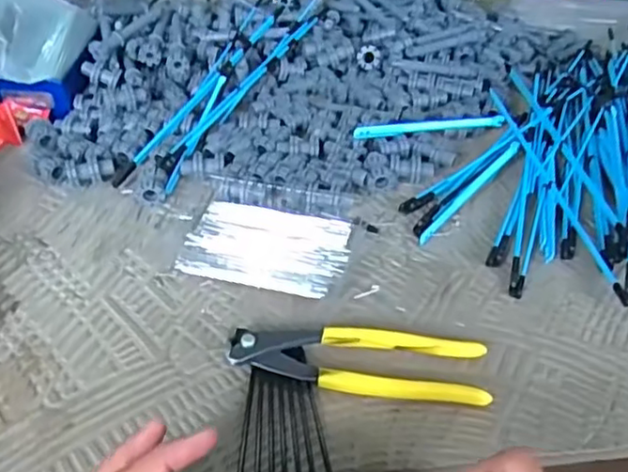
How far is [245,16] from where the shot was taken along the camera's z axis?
69.0 cm

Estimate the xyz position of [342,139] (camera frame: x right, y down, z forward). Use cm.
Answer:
(2.5, -8.6, 57.2)

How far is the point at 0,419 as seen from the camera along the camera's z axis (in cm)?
39.4

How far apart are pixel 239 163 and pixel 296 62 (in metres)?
0.170

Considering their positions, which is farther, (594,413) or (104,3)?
(104,3)

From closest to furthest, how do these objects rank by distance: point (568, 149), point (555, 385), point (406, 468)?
point (406, 468) < point (555, 385) < point (568, 149)

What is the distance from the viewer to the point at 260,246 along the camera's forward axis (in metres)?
0.498

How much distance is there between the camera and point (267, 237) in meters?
0.506

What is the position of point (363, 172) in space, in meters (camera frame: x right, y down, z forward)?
(0.042, -0.054, 0.543)

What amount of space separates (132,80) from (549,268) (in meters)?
0.414

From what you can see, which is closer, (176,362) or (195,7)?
(176,362)

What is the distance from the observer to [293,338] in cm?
42.5

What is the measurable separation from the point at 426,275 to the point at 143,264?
0.703ft

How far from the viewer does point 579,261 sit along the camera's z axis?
0.480 metres

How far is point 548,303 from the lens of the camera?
461 millimetres

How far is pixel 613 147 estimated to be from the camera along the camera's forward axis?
53.8 centimetres

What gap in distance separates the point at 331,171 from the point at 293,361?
18.7 cm

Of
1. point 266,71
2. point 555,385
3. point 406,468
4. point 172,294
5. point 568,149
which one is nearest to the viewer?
point 406,468

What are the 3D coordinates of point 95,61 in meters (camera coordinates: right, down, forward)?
(-0.214, -0.171, 0.631)

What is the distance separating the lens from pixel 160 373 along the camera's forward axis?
0.419 m

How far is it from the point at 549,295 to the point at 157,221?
12.18 inches

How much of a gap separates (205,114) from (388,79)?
187 millimetres
